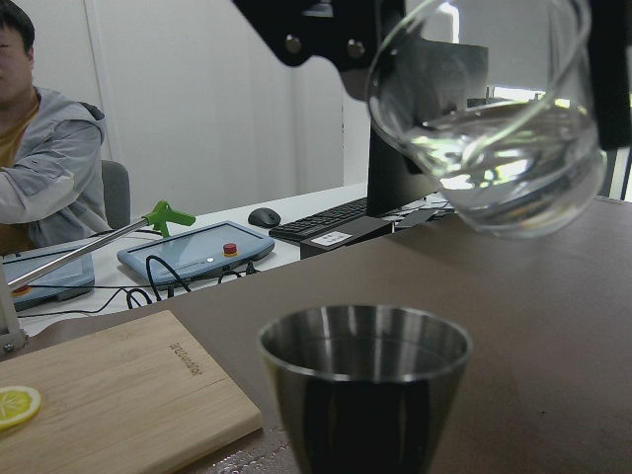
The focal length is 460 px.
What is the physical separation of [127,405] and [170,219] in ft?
2.412

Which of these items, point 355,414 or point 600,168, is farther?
point 600,168

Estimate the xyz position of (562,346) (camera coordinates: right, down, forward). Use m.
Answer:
(0.275, 0.119, 0.513)

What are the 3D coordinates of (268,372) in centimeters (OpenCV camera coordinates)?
(-1.2, 3.2, 11.1)

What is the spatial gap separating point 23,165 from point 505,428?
1.207 metres

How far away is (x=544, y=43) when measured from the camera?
14.8 cm

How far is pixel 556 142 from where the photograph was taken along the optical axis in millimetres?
160

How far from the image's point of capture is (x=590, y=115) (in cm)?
16.1

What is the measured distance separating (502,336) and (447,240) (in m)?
0.329

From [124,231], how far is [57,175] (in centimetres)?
32.5

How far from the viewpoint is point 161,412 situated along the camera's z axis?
407 millimetres

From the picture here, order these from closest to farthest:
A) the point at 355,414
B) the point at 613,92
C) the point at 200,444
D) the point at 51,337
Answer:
the point at 355,414
the point at 613,92
the point at 200,444
the point at 51,337

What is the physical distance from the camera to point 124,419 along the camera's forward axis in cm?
40.0

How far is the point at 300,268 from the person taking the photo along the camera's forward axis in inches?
29.18

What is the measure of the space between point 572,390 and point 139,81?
8.031 ft

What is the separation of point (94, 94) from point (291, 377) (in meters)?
2.526

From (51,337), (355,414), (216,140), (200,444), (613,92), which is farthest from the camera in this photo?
(216,140)

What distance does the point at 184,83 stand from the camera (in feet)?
8.237

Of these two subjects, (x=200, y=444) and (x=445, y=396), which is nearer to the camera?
(x=445, y=396)

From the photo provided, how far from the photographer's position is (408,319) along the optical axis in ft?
0.415

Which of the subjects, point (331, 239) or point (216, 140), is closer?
point (331, 239)

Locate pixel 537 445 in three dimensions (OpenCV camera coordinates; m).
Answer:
(0.183, 0.171, 0.380)

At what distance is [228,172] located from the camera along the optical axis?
2807mm
